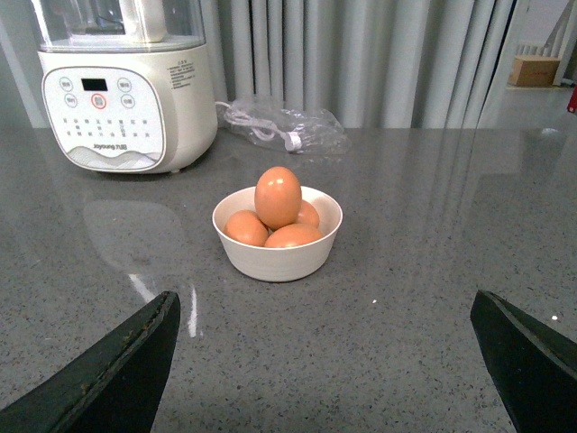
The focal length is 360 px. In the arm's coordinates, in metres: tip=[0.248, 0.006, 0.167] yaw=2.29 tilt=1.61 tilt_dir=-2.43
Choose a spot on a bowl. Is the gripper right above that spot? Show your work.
Bowl: at (271, 257)
Where the gripper would land: below the picture
Gap right in the picture ~ -0.024 m
Gap up in the picture ~ 0.164 m
Picture right, in the arm's axes = (cos(yaw), sin(yaw)) = (cos(2.29), sin(2.29)) = (-0.659, 0.752)
Picture up, in the arm's axes = (-sin(yaw), cos(yaw)) = (-0.752, -0.659)
Move = gap right * picture right + gap up * picture up = -0.024 * (-0.659, 0.752) + 0.164 * (-0.752, -0.659) = (-0.108, -0.126) m
Target = tip + move = (0.248, 0.006) + (-0.108, -0.126) = (0.140, -0.120) m
Distance to move = sqrt((-0.108)**2 + (-0.126)**2) = 0.166 m
Lined up (within 0.02 m)? 0.166 >= 0.02, so no
